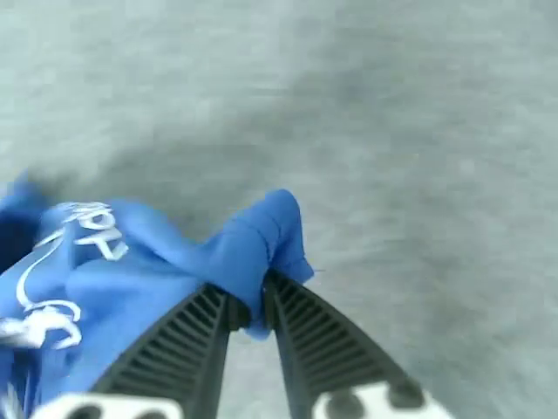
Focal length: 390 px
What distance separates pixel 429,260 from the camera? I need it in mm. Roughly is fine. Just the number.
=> 264
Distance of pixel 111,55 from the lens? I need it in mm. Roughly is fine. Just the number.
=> 291
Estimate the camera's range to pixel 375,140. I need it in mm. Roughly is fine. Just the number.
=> 267
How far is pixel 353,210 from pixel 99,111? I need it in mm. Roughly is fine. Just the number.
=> 199
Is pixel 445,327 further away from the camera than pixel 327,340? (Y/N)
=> Y
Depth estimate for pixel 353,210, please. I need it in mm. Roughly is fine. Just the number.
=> 269
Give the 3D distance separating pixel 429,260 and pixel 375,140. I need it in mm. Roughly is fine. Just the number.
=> 88
